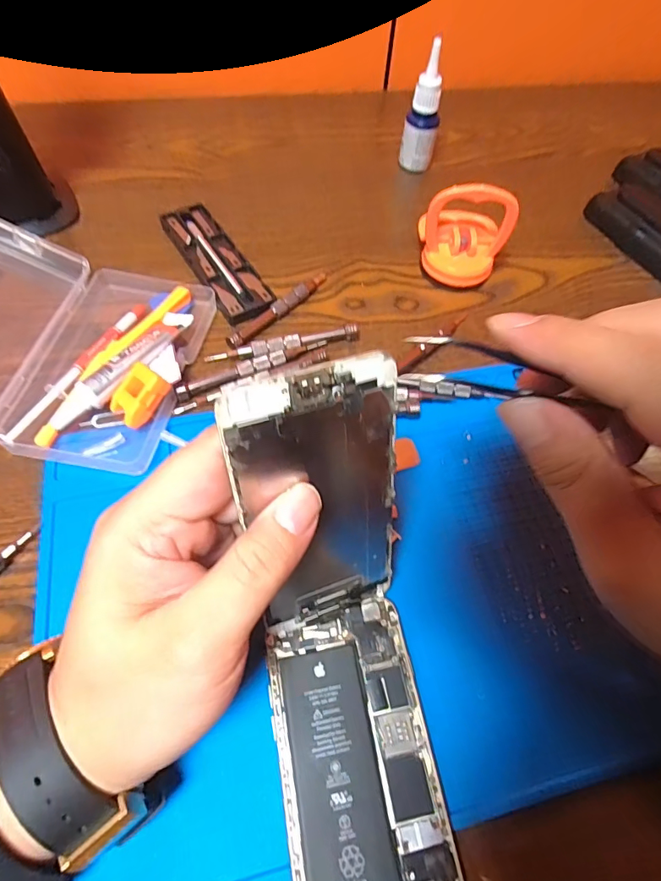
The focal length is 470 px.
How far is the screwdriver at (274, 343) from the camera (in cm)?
32.3
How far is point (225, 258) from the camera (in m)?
0.358
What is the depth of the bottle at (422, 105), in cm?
41.0
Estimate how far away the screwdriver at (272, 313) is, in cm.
34.0
